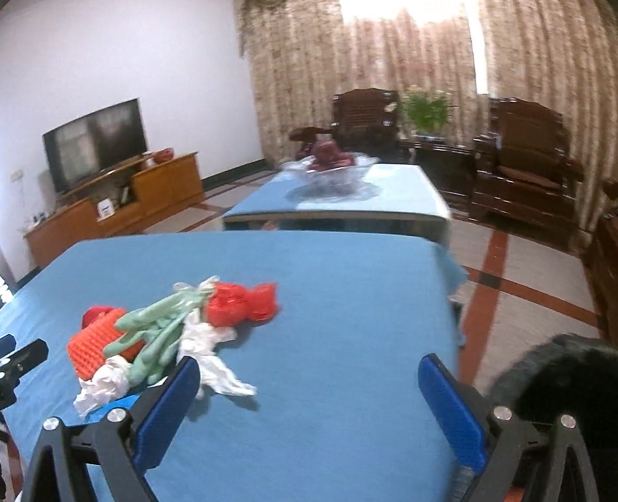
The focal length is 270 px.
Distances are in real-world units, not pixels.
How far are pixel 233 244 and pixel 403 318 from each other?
366 millimetres

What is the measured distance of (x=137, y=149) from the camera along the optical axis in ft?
7.712

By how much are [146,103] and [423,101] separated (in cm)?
286.4

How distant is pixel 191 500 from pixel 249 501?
0.051 meters

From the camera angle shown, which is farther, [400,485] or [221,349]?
[221,349]

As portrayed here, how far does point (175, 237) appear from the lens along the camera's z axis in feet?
2.059

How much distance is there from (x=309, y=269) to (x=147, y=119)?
3196mm

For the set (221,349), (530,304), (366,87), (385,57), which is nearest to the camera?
(221,349)

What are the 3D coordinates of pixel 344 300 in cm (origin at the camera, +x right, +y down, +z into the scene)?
(4.5, 6.3, 34.5)

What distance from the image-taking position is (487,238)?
1432 millimetres

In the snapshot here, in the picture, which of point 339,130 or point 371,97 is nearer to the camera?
point 371,97

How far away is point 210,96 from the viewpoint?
304.7 cm

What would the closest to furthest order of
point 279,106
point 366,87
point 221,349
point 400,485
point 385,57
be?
point 400,485, point 221,349, point 385,57, point 366,87, point 279,106

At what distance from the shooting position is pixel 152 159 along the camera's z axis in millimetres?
2561

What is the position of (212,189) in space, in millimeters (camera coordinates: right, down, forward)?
(-1279, -850, 3433)

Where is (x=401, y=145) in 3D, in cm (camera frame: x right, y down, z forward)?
(80.2, -93.3, 215.7)

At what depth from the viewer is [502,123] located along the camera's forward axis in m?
1.668

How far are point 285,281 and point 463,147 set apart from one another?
6.294ft

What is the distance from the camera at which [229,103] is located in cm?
329.9

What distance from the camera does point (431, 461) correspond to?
0.148 metres

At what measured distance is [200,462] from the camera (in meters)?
0.166

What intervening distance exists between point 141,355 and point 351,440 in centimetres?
23.6

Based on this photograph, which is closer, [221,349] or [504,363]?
[221,349]
